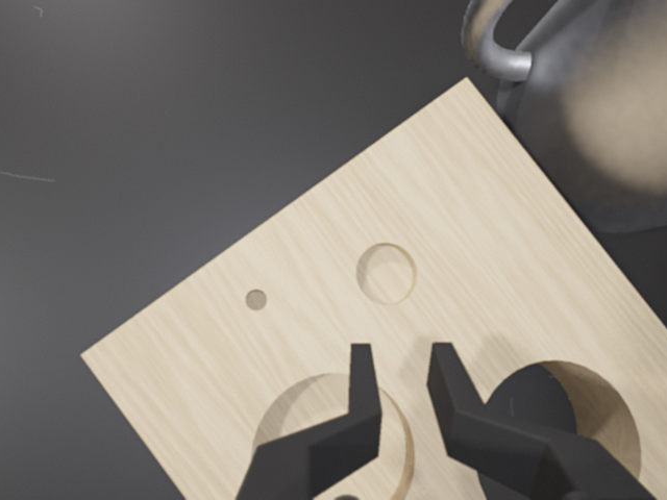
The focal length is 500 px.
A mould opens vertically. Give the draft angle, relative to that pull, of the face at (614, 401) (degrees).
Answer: approx. 0°
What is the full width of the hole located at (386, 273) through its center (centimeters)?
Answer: approx. 2cm
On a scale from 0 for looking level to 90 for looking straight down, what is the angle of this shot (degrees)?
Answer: approx. 78°
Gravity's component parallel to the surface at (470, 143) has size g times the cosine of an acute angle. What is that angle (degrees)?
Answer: approx. 90°
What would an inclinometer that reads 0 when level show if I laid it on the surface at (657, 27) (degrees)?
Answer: approx. 90°
